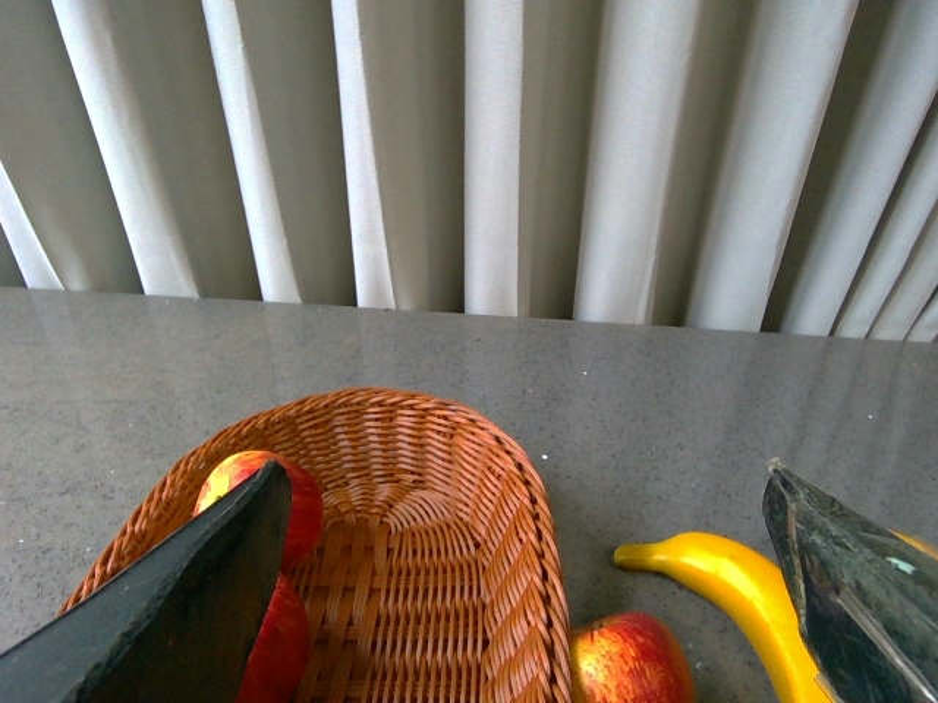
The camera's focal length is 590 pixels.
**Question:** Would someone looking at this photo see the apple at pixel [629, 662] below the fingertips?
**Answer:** Yes

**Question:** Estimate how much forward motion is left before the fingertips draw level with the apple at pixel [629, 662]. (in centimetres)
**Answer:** 7.7 centimetres

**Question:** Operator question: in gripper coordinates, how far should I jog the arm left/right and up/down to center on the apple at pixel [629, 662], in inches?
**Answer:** Right by 2.4 inches / down by 6.8 inches

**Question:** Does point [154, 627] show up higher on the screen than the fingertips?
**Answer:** No

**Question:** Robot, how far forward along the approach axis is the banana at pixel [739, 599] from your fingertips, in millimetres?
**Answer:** 145 millimetres

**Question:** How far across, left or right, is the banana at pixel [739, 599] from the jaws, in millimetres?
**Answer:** Right by 149 millimetres

